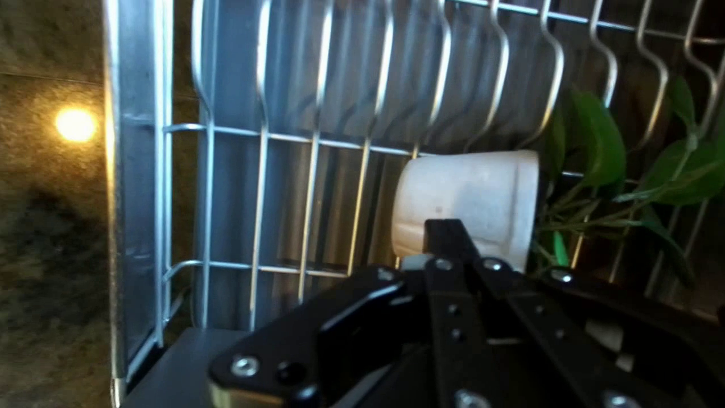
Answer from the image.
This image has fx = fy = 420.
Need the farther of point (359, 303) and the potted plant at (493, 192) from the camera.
the potted plant at (493, 192)
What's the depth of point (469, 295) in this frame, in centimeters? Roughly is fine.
11 centimeters
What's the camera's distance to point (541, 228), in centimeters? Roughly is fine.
26 centimeters
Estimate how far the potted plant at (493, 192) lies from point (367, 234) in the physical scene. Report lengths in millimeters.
103 millimeters
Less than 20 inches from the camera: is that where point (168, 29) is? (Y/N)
Y
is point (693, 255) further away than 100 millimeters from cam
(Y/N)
Y
